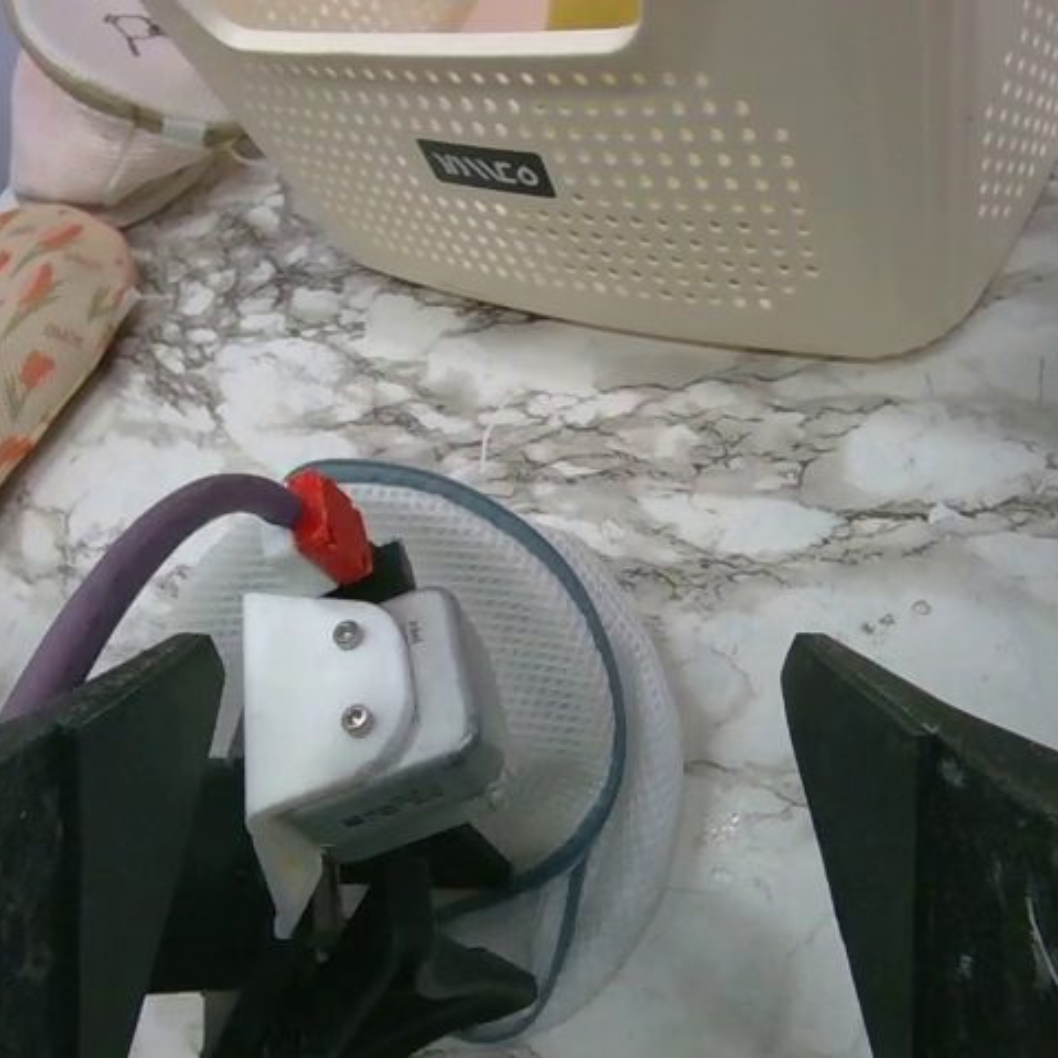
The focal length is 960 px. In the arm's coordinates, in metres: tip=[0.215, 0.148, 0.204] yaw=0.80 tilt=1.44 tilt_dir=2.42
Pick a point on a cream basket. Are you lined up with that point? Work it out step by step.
Cream basket: pixel (735, 175)
Where the gripper would land if it went straight down: (743, 892)
Offset right in the image ≈ 0.045 m
Offset up in the image ≈ 0.197 m
Image right, in the arm's axes = (cos(yaw), sin(yaw)) = (cos(0.80), sin(0.80)) = (0.697, 0.717)
Image up, in the arm's axes = (-sin(yaw), cos(yaw)) = (-0.717, 0.697)
Move = offset right × image right + offset up × image up = 0.045 × (0.697, 0.717) + 0.197 × (-0.717, 0.697) = (-0.110, 0.170) m
Target = tip + move = (0.215, 0.148) + (-0.110, 0.170) = (0.105, 0.318) m
Distance to move = √((-0.110)² + 0.170²) = 0.202 m
Lined up (within 0.02 m)? 0.202 ≥ 0.02, so no
